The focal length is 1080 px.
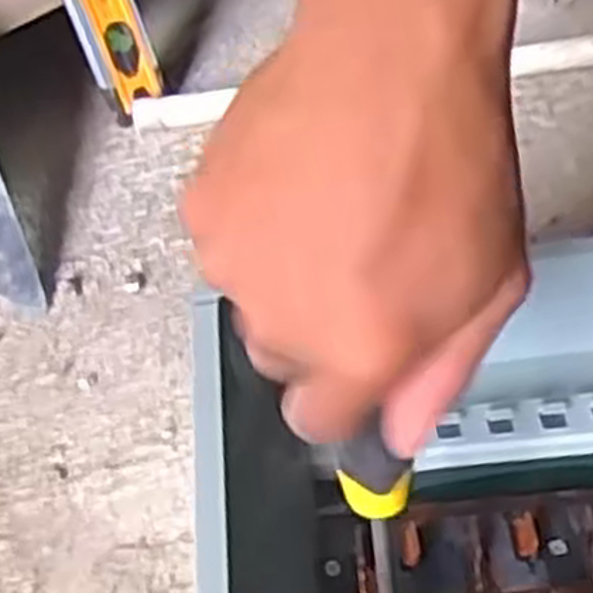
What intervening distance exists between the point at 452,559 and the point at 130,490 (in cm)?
16.3

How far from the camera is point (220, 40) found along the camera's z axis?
809 mm

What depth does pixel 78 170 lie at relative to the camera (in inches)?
27.97

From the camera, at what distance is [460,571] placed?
45.9 cm

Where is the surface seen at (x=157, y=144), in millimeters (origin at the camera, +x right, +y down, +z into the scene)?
(-92, -99, 719)

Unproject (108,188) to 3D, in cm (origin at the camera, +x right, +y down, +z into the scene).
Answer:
(-12.0, -6.8, 69.3)

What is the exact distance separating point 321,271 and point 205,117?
19.15 inches

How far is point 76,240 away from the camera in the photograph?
66.5cm

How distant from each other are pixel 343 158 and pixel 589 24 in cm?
56.4

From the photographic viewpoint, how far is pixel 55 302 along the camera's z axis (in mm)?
623

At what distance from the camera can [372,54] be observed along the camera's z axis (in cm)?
25.1

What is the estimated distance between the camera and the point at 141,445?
54.6 cm

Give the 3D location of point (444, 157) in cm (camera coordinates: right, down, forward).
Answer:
(3.5, -3.3, 25.9)

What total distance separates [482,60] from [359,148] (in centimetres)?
3.5

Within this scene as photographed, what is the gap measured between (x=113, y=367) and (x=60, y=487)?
0.082 metres

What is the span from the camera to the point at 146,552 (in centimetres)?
50.0

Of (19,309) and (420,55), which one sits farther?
(19,309)

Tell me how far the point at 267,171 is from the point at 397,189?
0.032 m

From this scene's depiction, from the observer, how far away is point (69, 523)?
0.514m
